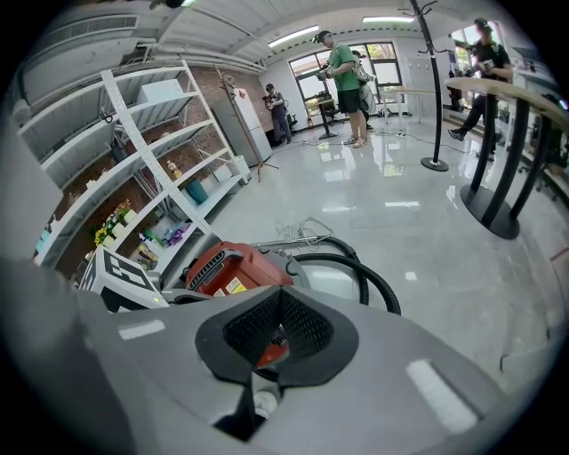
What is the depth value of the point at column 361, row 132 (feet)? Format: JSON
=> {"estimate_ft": 5.1}
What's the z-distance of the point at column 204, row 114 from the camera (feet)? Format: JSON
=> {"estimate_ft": 5.8}
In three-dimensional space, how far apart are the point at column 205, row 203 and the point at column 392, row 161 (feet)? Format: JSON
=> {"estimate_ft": 7.0}
